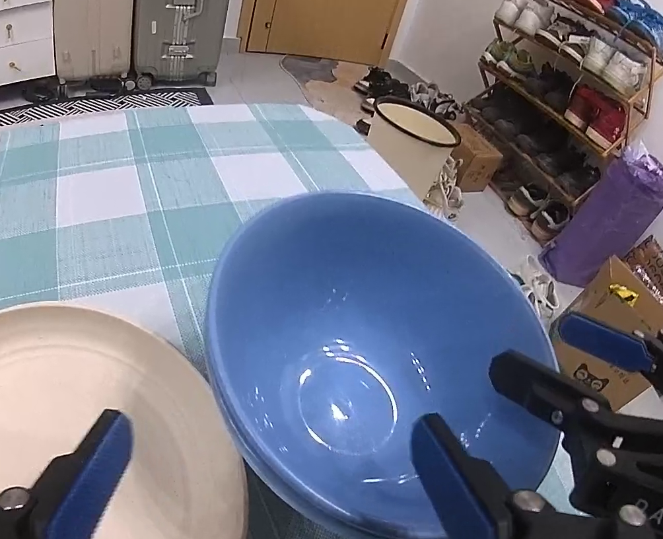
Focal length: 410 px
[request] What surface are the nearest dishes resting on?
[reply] They are on a table covered with a teal and white checked cloth.
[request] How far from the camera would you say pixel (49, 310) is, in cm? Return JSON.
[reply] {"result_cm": 21.6}
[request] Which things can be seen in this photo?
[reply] There is a blue bowl, a pale plate, a checked tablecloth, a bin, suitcases, shoes on a rack, cardboard boxes and parts of a gripper.
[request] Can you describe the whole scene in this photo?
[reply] A glossy blue bowl and a pale round plate sit on a table with a checked cloth, with black and blue gripper parts at the edges of the view. Behind the table are suitcases, a wooden door, a cream bin with a dark rim and a rack full of shoes. Cardboard boxes and more shoes are on the floor.
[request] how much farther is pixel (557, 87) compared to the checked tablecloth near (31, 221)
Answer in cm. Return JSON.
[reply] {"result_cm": 122.2}
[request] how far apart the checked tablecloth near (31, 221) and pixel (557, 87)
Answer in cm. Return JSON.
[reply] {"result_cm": 198.0}
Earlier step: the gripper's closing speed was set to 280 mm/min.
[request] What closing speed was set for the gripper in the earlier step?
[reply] The closing speed was set to 280 mm/min.
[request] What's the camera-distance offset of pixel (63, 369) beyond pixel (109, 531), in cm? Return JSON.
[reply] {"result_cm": 4.9}
